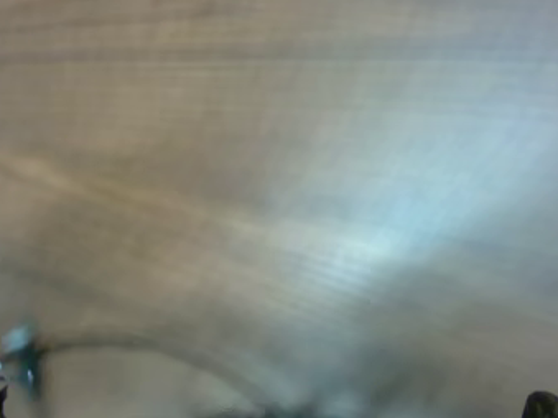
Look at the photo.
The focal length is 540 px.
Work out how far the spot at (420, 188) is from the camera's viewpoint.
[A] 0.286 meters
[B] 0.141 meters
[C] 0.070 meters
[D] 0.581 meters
A

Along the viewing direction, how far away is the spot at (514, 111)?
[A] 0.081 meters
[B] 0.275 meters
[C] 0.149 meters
B

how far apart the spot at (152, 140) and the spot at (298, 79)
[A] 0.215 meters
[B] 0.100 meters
B

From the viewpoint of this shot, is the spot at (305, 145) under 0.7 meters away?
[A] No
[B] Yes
B

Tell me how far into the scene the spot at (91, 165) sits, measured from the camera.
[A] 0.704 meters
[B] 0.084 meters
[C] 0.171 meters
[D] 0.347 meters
D

